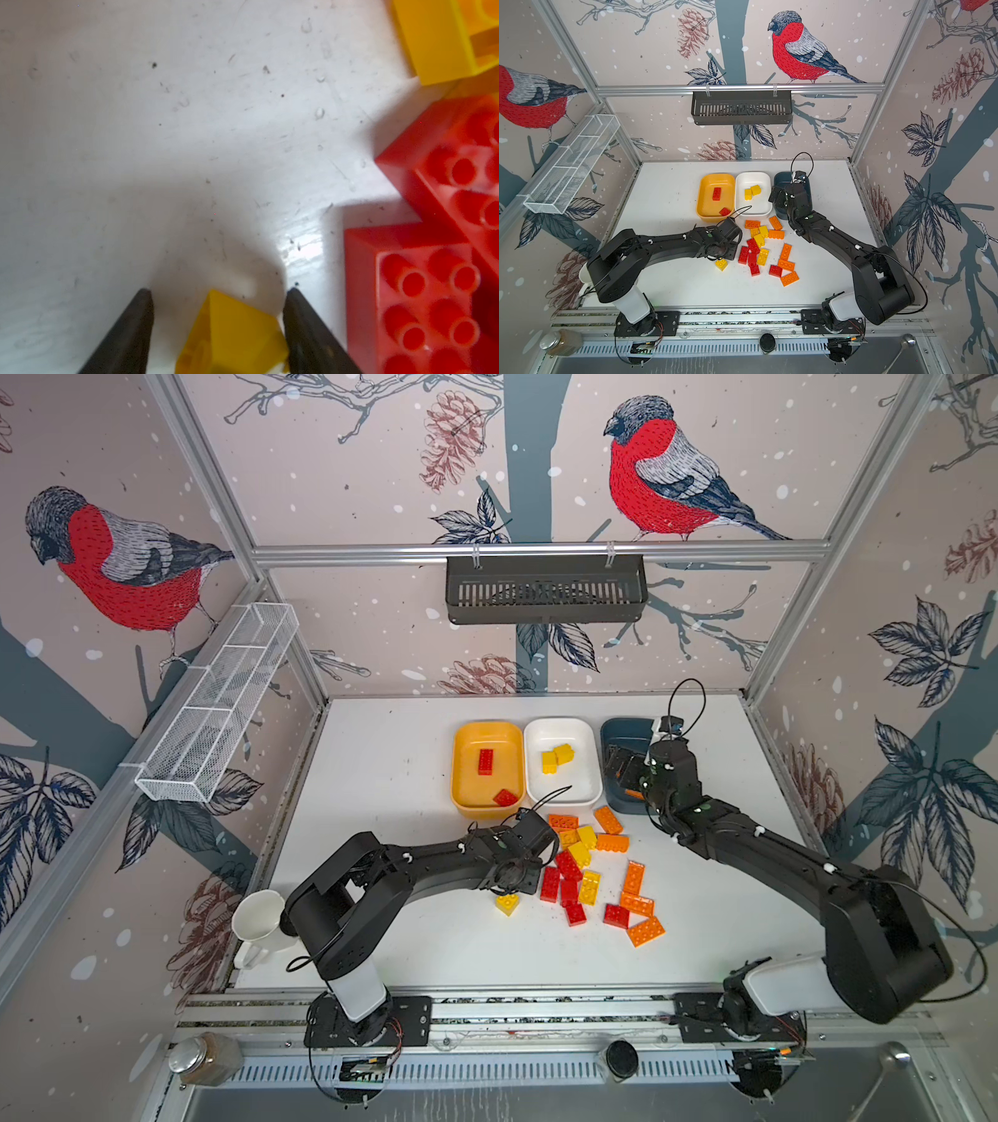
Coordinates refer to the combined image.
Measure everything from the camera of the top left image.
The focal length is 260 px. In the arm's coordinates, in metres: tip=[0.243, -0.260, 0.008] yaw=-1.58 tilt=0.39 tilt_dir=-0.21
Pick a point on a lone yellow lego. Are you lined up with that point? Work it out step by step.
Lone yellow lego: pixel (233, 334)
Where the gripper would land: (217, 299)
Error right in the picture ~ 0.004 m
Error up in the picture ~ -0.003 m
Picture right, in the arm's axes = (cos(yaw), sin(yaw)) = (cos(-1.58), sin(-1.58)) = (-0.009, -1.000)
Picture up, in the arm's axes = (-sin(yaw), cos(yaw)) = (1.000, -0.009)
Move = error right * picture right + error up * picture up = 0.004 * (-0.009, -1.000) + (-0.003) * (1.000, -0.009) = (-0.003, -0.004) m
New position = tip + move = (0.243, -0.260) + (-0.003, -0.004) = (0.240, -0.264) m
Distance to move = sqrt((-0.003)**2 + (-0.004)**2) = 0.005 m
Lined up (within 0.02 m)? 0.005 < 0.02, so yes
